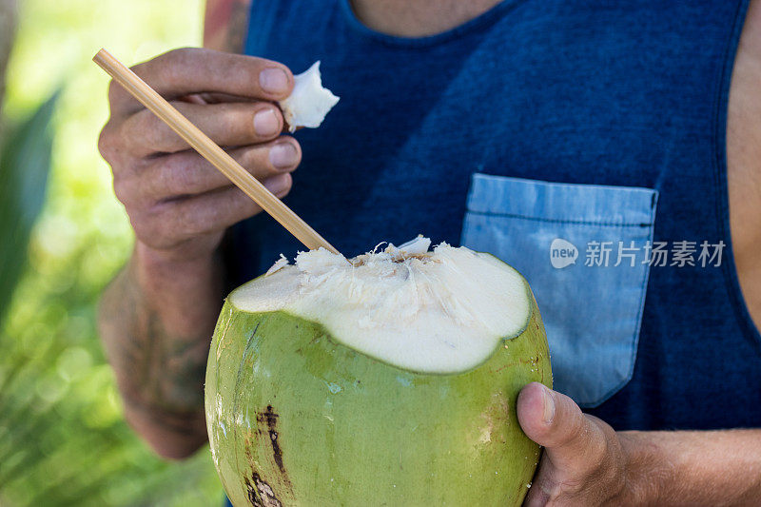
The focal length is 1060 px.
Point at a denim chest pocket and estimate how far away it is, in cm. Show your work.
Pixel: (574, 268)
Opposite edges: (530, 181), (627, 380)
Apparent size = sqrt((627 - 530)**2 + (380 - 181)**2) = 221 px
True size ~ 12.0 cm
Distance from the camera = focal length * true size / apparent size = 1060 * 12.0 / 221 = 57.6 cm
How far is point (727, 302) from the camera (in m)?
0.571
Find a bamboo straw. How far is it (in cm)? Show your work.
Pixel: (212, 151)
Opposite edges: (98, 52), (338, 252)
Apparent size = sqrt((338 - 98)**2 + (252 - 52)**2) = 312 px
True size ~ 15.1 cm
Distance from the camera = focal length * true size / apparent size = 1060 * 15.1 / 312 = 51.3 cm
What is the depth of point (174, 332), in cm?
70.2
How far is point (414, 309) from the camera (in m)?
0.485
